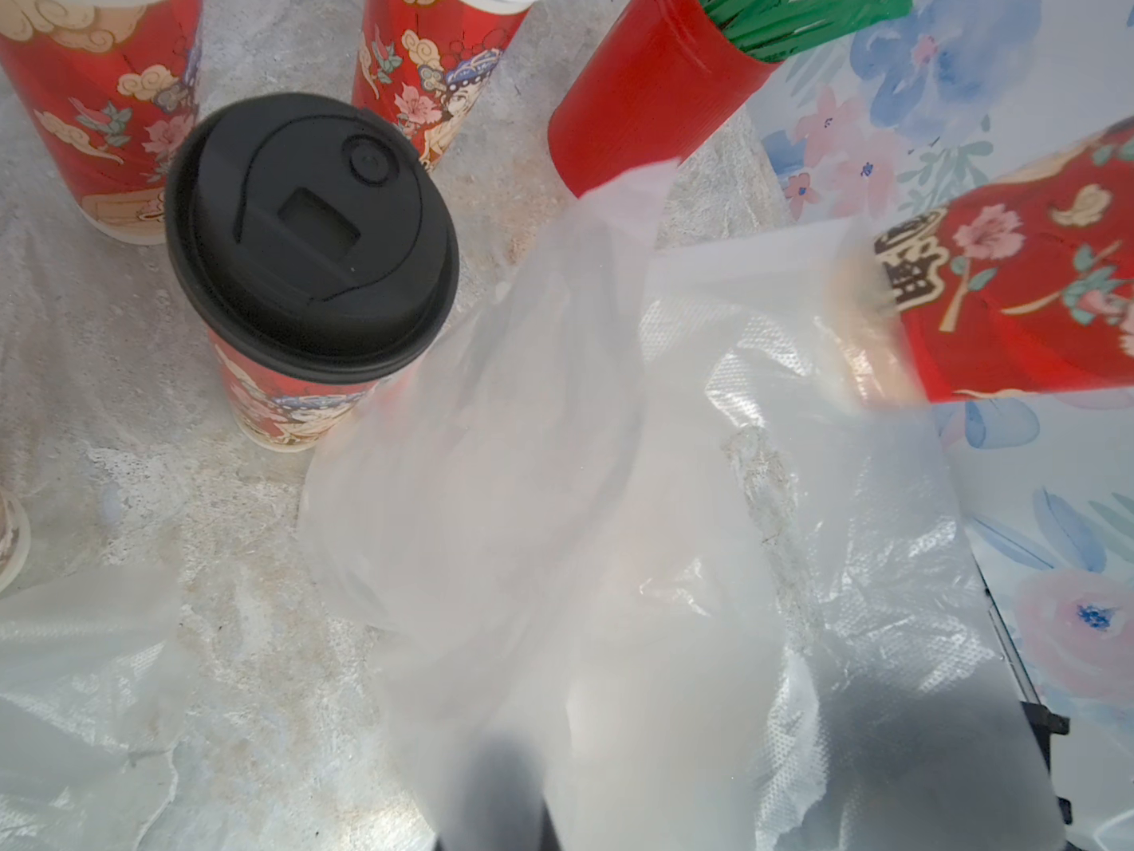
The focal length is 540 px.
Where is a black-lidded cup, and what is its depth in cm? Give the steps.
Pixel: (312, 238)
Endpoints: (194, 307), (443, 202)
Apparent span = √((443 − 194)² + (307 − 202)²) = 270 px
Real span ≈ 8.0 cm
Distance from the camera = focal length × real span ÷ apparent span = 540 × 8.0 ÷ 270 = 16.0 cm
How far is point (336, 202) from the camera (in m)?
0.158
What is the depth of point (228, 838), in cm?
26.4
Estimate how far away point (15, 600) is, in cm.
24.5
